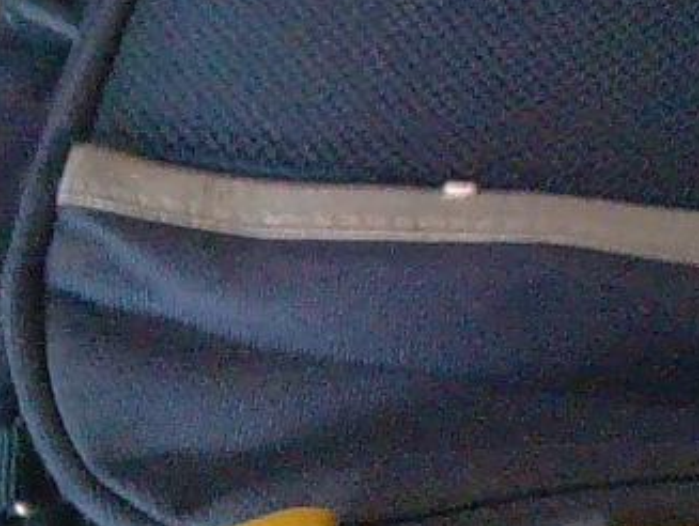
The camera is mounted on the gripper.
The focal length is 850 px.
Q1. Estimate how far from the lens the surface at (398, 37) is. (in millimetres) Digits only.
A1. 123

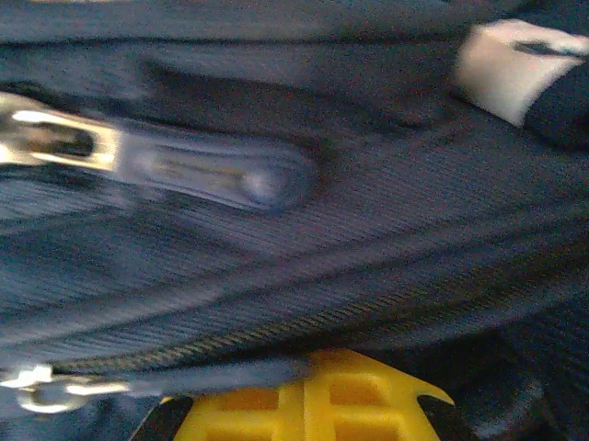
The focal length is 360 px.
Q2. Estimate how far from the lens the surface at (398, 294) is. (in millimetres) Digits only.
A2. 70

